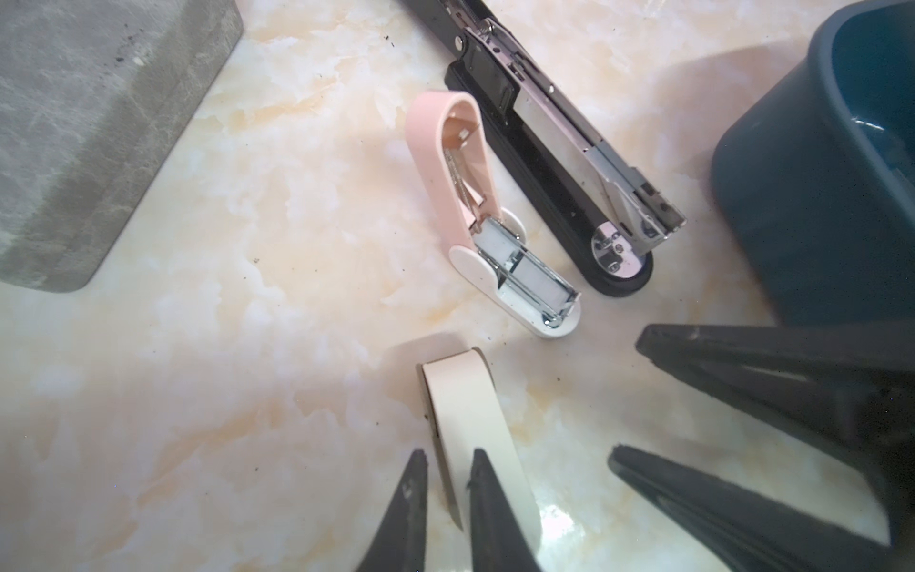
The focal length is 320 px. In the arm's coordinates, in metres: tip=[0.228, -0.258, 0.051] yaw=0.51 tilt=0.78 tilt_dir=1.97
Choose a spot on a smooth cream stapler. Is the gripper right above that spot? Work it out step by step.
Smooth cream stapler: pixel (465, 405)
Spot straight below the gripper: (439, 465)
Error right in the image ≈ 0.008 m
Error up in the image ≈ 0.016 m
Image right, in the arm's axes = (cos(yaw), sin(yaw)) = (cos(0.51), sin(0.51)) = (0.873, 0.488)
Image up, in the arm's axes = (-sin(yaw), cos(yaw)) = (-0.488, 0.873)
Move = error right × image right + error up × image up = 0.008 × (0.873, 0.488) + 0.016 × (-0.488, 0.873) = (-0.001, 0.018) m
Goal = tip + move = (0.228, -0.258) + (-0.001, 0.018) = (0.227, -0.240) m
Distance to move = √((-0.001)² + 0.018²) = 0.018 m
Lined up (within 0.02 m)? 0.018 < 0.02, so yes
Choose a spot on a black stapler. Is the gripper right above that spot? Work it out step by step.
Black stapler: pixel (559, 118)
Spot straight below the gripper: (439, 465)
Error right in the image ≈ 0.057 m
Error up in the image ≈ 0.137 m
Image right, in the arm's axes = (cos(yaw), sin(yaw)) = (cos(0.51), sin(0.51)) = (0.873, 0.488)
Image up, in the arm's axes = (-sin(yaw), cos(yaw)) = (-0.488, 0.873)
Move = error right × image right + error up × image up = 0.057 × (0.873, 0.488) + 0.137 × (-0.488, 0.873) = (-0.017, 0.147) m
Goal = tip + move = (0.228, -0.258) + (-0.017, 0.147) = (0.211, -0.111) m
Distance to move = √((-0.017)² + 0.147²) = 0.148 m
Lined up (within 0.02 m)? 0.148 ≥ 0.02, so no
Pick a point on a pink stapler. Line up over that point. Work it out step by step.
Pink stapler: pixel (446, 163)
Spot straight below the gripper: (439, 465)
Error right in the image ≈ -0.001 m
Error up in the image ≈ 0.086 m
Image right, in the arm's axes = (cos(yaw), sin(yaw)) = (cos(0.51), sin(0.51)) = (0.873, 0.488)
Image up, in the arm's axes = (-sin(yaw), cos(yaw)) = (-0.488, 0.873)
Move = error right × image right + error up × image up = -0.001 × (0.873, 0.488) + 0.086 × (-0.488, 0.873) = (-0.043, 0.075) m
Goal = tip + move = (0.228, -0.258) + (-0.043, 0.075) = (0.185, -0.183) m
Distance to move = √((-0.043)² + 0.075²) = 0.086 m
Already lined up (within 0.02 m)? 0.086 ≥ 0.02, so no
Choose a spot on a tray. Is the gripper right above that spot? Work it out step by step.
Tray: pixel (792, 198)
Spot straight below the gripper: (439, 465)
Error right in the image ≈ 0.156 m
Error up in the image ≈ 0.097 m
Image right, in the arm's axes = (cos(yaw), sin(yaw)) = (cos(0.51), sin(0.51)) = (0.873, 0.488)
Image up, in the arm's axes = (-sin(yaw), cos(yaw)) = (-0.488, 0.873)
Move = error right × image right + error up × image up = 0.156 × (0.873, 0.488) + 0.097 × (-0.488, 0.873) = (0.089, 0.161) m
Goal = tip + move = (0.228, -0.258) + (0.089, 0.161) = (0.317, -0.097) m
Distance to move = √(0.089² + 0.161²) = 0.184 m
Lined up (within 0.02 m)? 0.184 ≥ 0.02, so no
